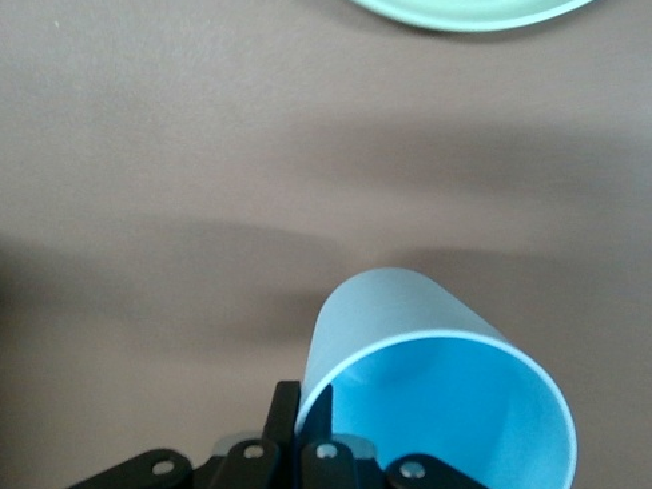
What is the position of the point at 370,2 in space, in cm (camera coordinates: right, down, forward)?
(1.8, -9.8, 20.6)

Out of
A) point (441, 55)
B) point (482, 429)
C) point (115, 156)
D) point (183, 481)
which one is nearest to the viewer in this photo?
point (183, 481)

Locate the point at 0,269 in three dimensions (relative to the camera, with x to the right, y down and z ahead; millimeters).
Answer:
(-169, 13, 271)

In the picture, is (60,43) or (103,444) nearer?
(60,43)

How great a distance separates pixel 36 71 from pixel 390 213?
18.1 centimetres

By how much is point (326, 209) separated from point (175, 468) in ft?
0.524

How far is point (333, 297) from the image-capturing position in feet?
0.678

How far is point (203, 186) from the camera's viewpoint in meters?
0.254

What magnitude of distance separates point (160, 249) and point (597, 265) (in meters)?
0.219

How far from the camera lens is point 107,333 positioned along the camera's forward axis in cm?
27.8

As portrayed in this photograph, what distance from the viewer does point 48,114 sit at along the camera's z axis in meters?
0.248

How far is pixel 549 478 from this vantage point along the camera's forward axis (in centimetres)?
13.7

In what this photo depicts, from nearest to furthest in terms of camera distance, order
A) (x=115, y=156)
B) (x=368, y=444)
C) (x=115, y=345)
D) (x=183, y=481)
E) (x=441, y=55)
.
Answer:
1. (x=183, y=481)
2. (x=368, y=444)
3. (x=441, y=55)
4. (x=115, y=156)
5. (x=115, y=345)

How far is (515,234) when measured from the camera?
0.252m

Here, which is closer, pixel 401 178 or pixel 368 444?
pixel 368 444

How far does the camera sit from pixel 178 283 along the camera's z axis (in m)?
0.268

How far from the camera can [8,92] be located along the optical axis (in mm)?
246

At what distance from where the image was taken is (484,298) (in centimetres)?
26.2

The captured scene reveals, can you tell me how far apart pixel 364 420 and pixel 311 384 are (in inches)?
2.85

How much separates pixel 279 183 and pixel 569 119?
13.9cm

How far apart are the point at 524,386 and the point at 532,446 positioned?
0.65 inches

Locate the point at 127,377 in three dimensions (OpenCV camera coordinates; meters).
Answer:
(-0.108, 0.072, 0.285)

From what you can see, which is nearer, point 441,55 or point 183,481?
point 183,481
